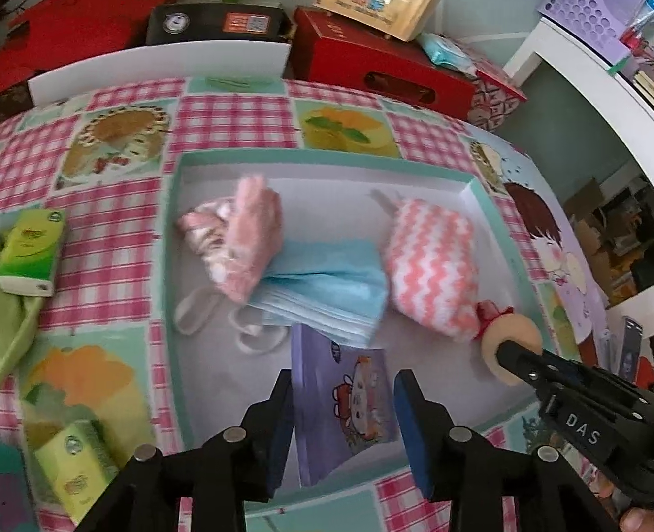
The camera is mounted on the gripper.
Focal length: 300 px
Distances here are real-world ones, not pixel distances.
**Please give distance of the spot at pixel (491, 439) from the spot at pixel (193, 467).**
It's about 22.2 cm.

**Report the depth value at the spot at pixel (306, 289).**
About 18.4 cm.

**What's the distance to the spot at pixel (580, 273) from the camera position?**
The camera is 32.9 cm from the spot at pixel (580, 273).

